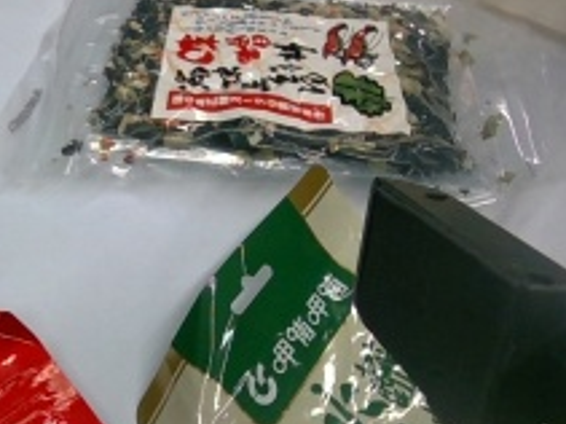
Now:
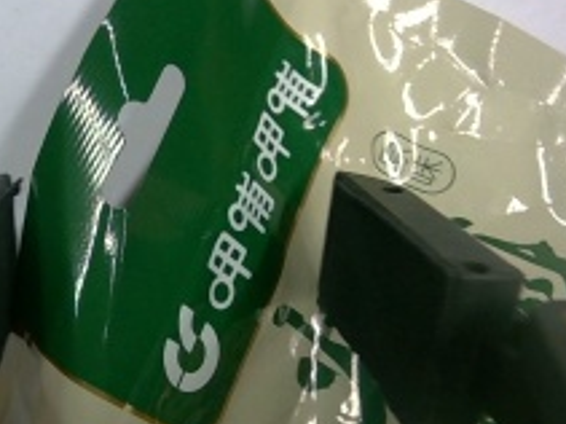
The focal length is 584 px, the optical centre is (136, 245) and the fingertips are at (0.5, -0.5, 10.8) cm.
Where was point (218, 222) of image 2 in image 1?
[280, 333]
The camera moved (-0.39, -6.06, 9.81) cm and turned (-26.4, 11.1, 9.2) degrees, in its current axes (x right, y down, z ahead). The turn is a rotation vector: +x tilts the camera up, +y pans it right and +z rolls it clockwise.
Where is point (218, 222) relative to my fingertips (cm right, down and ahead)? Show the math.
In image 1: (280, 333)
Lens distortion: small
With the camera's turn undone = (280, 333) rotated by (26.4, -11.1, -9.2) degrees = (156, 43)
Disparity in y = 43 - 222 = -179 px
Pixels from centre = 43 - 245 = -202 px
Depth = (focal length * move down - pixels from centre * move ahead) / disparity = (584 * (-6.06) - (-202) * 9.81) / (-179) = (-3539.04 - (-1981.62)) / (-179) = -1557.42 / (-179) = 8.7 cm
Right of the camera = (x - centre x) * depth / focal length = (218 - 136) * 8.7 / 584 = 1.2 cm
Down from the camera = (y - centre y) * depth / focal length = (222 - 245) * 8.7 / 584 = -0.3 cm
Offset = (right, down, depth) - fingertips = (1.2, -0.3, 8.7) - (0.5, -0.5, 10.8) = (0.7, 0.2, -2.1) cm
Is that point where the fingertips would close? yes
